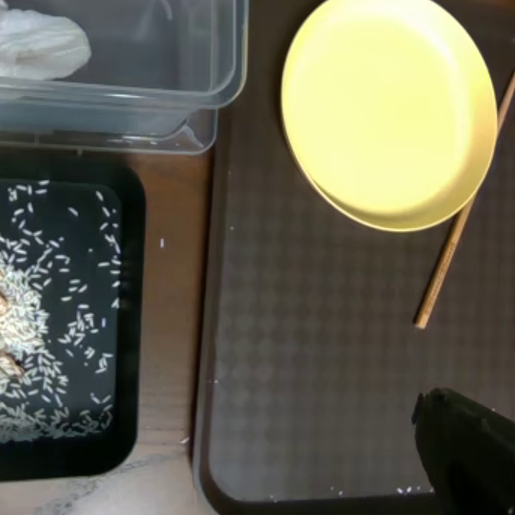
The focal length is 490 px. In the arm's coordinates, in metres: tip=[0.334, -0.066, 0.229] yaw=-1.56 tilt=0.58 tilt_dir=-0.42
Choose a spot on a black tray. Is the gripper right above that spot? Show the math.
Black tray: at (322, 364)
Spot straight below the gripper: (93, 317)
Offset right in the picture ~ 0.167 m
Offset up in the picture ~ -0.037 m
Picture right, in the arm's axes = (cos(yaw), sin(yaw)) = (cos(-1.56), sin(-1.56)) = (0.011, -1.000)
Picture up, in the arm's axes = (-sin(yaw), cos(yaw)) = (1.000, 0.011)
Move = offset right * picture right + offset up * picture up = 0.167 * (0.011, -1.000) + (-0.037) * (1.000, 0.011) = (-0.035, -0.167) m
Target = tip + move = (0.334, -0.066) + (-0.035, -0.167) = (0.299, -0.233) m
Distance to move = sqrt((-0.035)**2 + (-0.167)**2) = 0.171 m
Lined up (within 0.02 m)? 0.171 >= 0.02, so no
